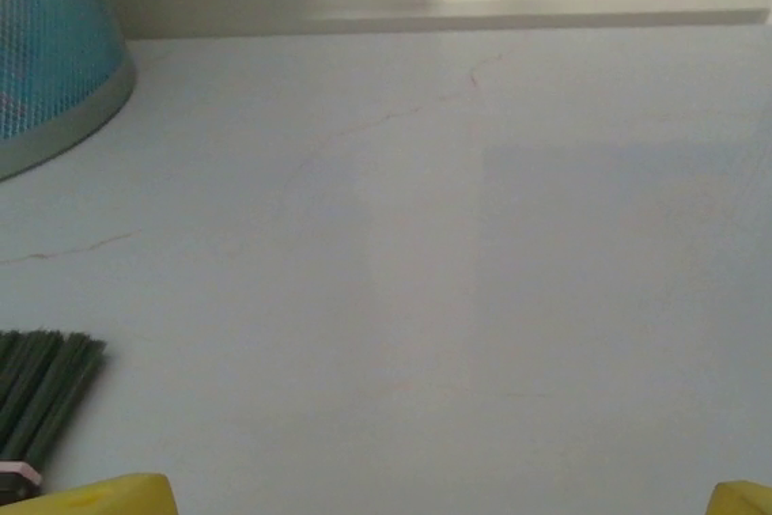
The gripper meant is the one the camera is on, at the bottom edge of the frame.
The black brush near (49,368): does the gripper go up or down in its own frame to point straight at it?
It's down.
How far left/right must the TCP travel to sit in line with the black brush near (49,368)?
About 135 millimetres left.
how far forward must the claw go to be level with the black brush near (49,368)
About 85 millimetres.
